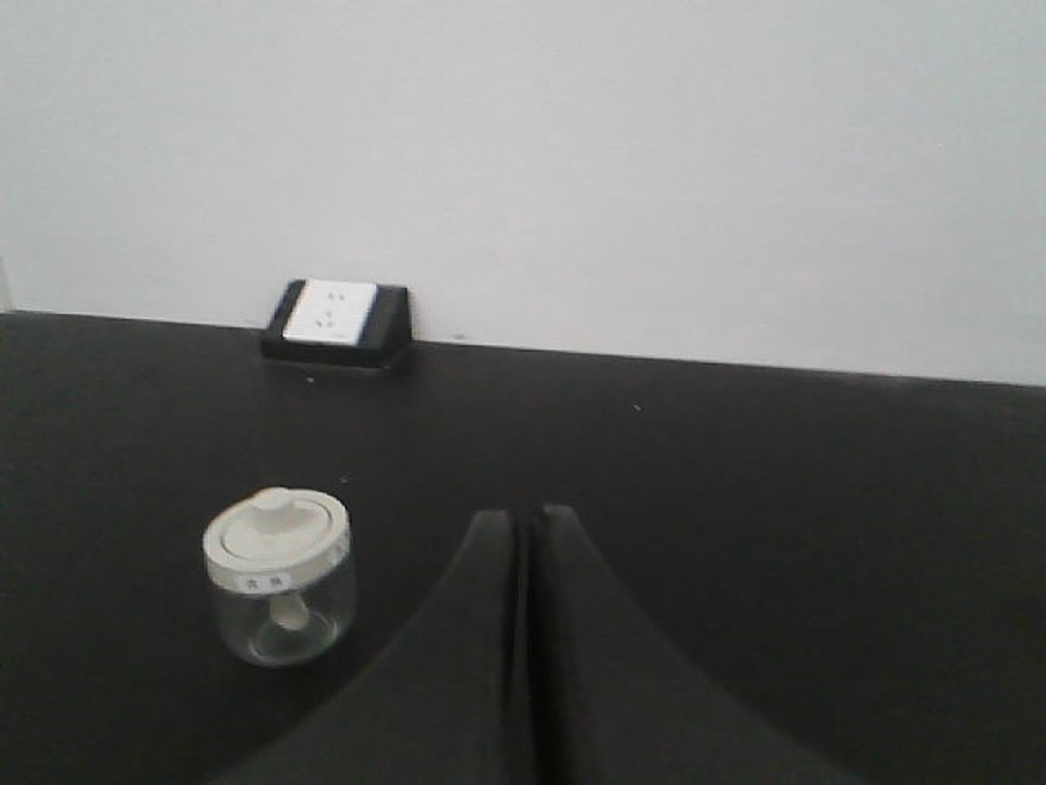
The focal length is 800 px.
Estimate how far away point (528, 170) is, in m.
0.832
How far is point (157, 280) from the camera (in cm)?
100.8
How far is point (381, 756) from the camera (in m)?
0.064
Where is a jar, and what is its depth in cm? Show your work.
Location: (278, 548)
Edge pixels: (269, 489), (294, 663)
Apparent span = sqrt((294 - 269)^2 + (663 - 489)^2) = 176 px
Actual span ≈ 10.3 cm
Distance from the camera = focal length * actual span / apparent span = 800 * 10.3 / 176 = 46.8 cm
